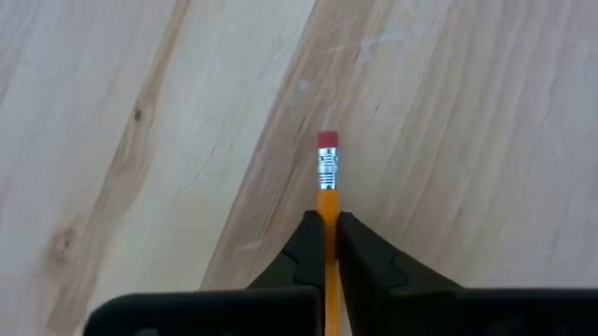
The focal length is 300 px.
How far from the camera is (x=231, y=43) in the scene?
86 millimetres

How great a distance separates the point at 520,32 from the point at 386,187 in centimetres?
5.7

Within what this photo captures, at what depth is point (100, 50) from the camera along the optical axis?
0.283 feet

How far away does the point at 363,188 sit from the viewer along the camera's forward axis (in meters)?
0.086

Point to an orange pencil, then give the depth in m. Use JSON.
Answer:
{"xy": [326, 187], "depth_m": 0.086}

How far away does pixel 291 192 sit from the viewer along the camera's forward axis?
0.086 metres

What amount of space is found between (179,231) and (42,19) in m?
0.073

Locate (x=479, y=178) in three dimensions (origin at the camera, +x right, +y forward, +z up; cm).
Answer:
(5.1, 8.6, -0.2)

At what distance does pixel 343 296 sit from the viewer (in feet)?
0.322

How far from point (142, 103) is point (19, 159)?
4.1cm

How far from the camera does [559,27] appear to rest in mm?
83

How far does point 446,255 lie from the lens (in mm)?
87

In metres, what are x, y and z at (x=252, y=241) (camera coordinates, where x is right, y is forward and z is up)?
(-0.014, 0.087, -0.020)

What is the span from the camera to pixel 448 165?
3.37 inches

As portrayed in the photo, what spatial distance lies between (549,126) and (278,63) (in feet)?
0.258
